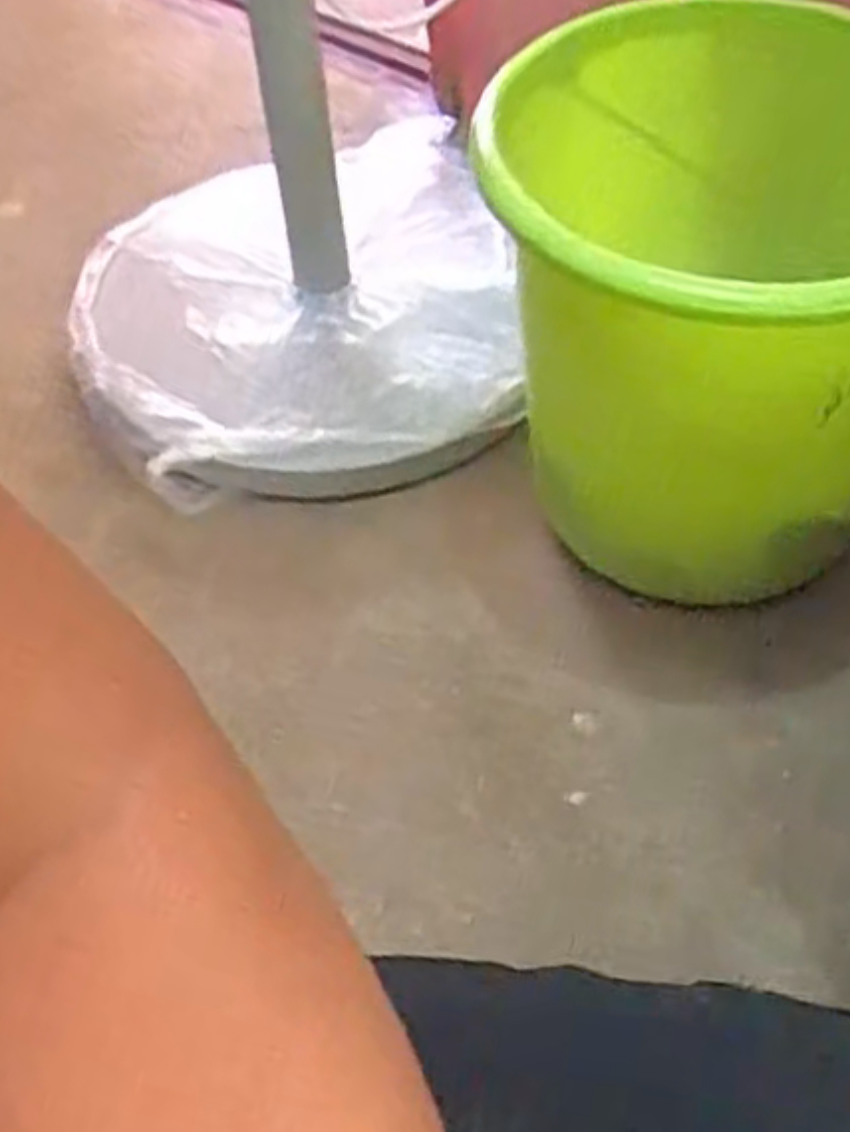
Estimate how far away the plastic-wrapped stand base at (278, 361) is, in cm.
107.8
